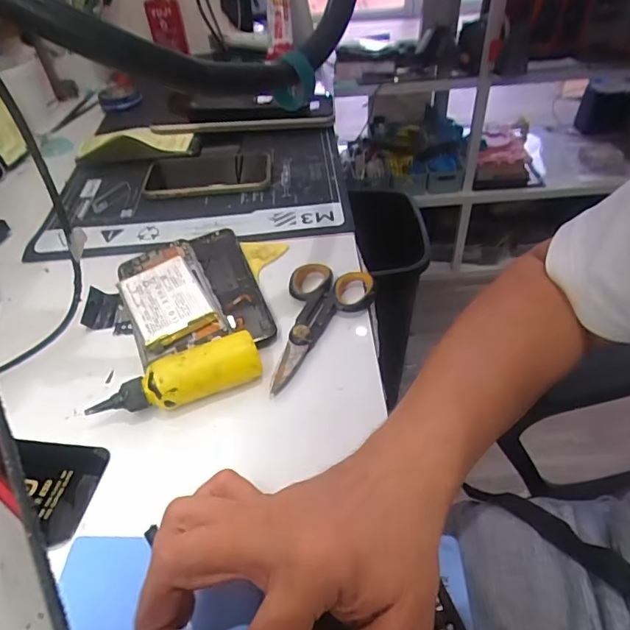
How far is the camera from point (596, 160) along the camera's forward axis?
1.451 meters

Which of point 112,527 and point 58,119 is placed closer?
point 112,527

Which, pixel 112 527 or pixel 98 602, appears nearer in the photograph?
pixel 98 602

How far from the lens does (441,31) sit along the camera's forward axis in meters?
1.301

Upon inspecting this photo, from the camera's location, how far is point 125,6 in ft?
2.869

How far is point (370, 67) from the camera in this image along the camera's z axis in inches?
53.18

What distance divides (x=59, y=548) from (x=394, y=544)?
0.201 meters

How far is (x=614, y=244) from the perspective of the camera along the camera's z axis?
31.7cm

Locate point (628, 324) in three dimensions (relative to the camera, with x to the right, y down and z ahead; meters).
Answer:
(0.216, 0.006, 0.337)

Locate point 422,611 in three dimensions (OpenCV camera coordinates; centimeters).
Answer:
(4.8, 13.2, 21.7)

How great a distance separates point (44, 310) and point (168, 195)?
19.8cm

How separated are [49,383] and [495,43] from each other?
1.170m

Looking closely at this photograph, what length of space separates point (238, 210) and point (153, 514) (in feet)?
1.100

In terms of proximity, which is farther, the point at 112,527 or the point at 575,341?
the point at 575,341

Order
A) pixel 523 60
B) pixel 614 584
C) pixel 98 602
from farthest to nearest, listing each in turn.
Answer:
pixel 523 60 > pixel 614 584 > pixel 98 602

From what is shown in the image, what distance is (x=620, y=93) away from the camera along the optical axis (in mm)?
1604

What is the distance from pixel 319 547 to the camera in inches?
8.01

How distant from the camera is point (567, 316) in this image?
353 mm

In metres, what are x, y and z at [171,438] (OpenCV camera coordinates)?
(-0.100, 0.085, 0.339)

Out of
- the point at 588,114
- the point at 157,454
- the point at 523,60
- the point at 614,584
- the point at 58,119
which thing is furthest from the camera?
the point at 588,114

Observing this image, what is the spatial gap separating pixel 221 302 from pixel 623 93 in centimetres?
176.8

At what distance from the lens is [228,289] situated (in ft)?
1.437

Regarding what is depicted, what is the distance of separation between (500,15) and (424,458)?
1.126 meters
